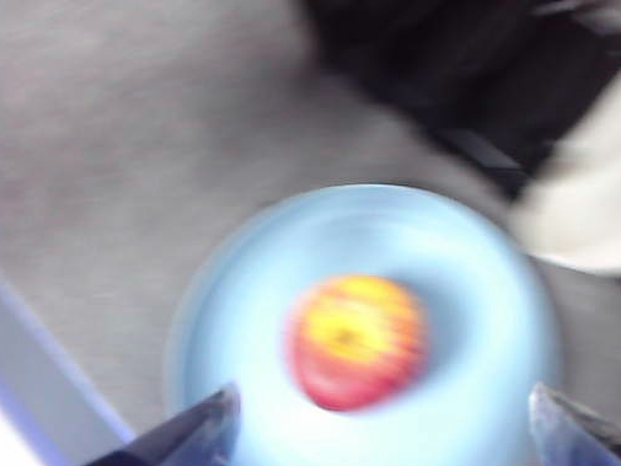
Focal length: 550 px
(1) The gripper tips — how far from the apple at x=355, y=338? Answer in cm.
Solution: Straight-line range from the fingertips to the apple at x=355, y=338: 12.9 centimeters.
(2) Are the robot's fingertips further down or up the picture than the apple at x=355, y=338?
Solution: In the picture, the robot's fingertips appear further down.
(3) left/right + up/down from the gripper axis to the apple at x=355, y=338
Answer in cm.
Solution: The sideways and vertical offset from the gripper's axis to the apple at x=355, y=338 is 1.5 centimeters left and 3.8 centimeters down.
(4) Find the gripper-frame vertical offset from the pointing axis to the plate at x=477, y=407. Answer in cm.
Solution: The gripper's vertical error to the plate at x=477, y=407, expressed in its own frame, is 9.3 centimeters down.
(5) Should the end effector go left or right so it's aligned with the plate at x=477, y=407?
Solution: To reach the plate at x=477, y=407, the hand has to go right.
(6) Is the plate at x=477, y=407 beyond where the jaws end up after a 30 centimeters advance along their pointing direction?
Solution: Nope
